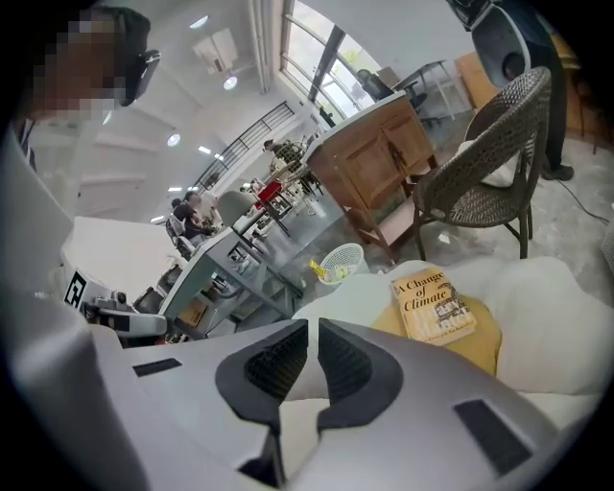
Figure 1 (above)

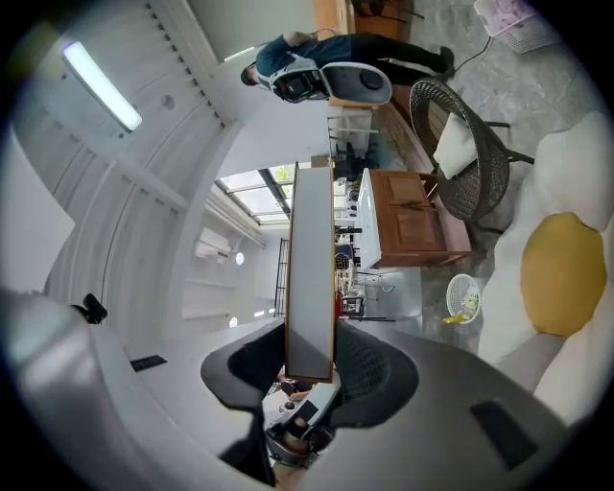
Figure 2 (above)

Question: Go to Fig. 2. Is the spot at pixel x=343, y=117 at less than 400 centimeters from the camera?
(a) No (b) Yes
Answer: b

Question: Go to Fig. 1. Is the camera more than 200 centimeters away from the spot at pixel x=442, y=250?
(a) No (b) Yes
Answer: a

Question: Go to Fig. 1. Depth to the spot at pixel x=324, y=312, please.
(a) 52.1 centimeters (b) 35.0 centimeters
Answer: a

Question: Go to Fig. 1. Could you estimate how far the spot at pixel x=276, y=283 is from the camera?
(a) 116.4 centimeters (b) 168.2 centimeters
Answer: a

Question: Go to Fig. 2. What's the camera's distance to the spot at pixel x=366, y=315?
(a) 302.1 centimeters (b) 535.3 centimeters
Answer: a

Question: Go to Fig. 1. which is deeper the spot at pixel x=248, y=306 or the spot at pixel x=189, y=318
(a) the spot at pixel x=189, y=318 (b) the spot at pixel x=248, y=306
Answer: a

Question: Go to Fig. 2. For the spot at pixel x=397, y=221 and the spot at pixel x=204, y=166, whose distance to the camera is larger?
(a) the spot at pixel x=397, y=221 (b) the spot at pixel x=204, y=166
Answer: b

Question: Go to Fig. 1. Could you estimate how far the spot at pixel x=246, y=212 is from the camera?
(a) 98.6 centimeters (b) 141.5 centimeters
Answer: b

